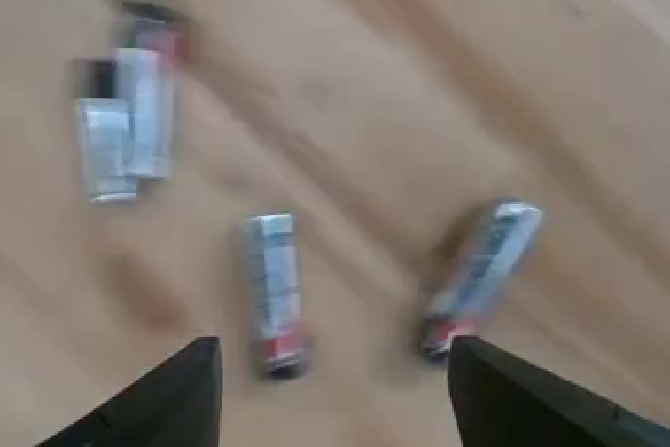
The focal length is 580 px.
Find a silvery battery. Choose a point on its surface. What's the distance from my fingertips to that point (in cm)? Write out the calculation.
Where the fingertips would meet: at (344, 360), depth ≈ 10.9 cm
Silvery battery: at (458, 307), depth ≈ 16.8 cm
Forward = object depth − fingertip depth = 16.8 − 10.9 = 5.9 cm
Right of the fingertips ≈ 3.9 cm
Down from the fingertips ≈ -0.5 cm
Straight-line distance = √(forward² + right² + down²) = √(5.9² + 3.9² + (-0.5)²) = 7.1 cm
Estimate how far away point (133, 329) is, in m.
0.19
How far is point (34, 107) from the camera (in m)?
0.18
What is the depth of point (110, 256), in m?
0.19
